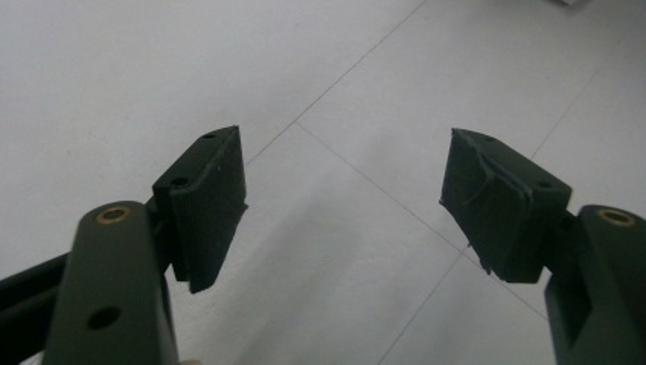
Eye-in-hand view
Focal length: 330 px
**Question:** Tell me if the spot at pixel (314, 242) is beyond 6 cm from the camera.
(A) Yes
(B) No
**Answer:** (A)

